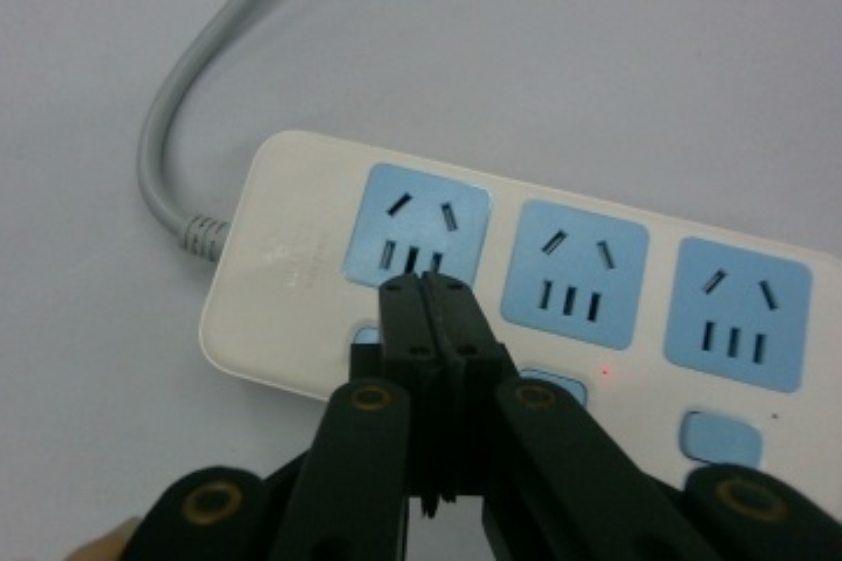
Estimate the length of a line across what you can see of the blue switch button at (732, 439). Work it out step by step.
Real size ≈ 2.0 cm
Endpoints: (680, 434), (762, 443)
Size in pixels = √((762 - 680)² + (443 - 434)²) = 82 px
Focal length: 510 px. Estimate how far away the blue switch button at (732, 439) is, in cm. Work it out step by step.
Distance from the camera = focal length · real size / size in pixels = 510 · 2.0 / 82 = 12.4 cm
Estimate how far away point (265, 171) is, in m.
0.142
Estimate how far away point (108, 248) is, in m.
0.169
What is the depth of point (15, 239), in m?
0.171
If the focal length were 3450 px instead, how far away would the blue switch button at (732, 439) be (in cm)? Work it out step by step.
Distance from the camera = focal length · real size / size in pixels = 3450 · 2.0 / 82 = 84.1 cm
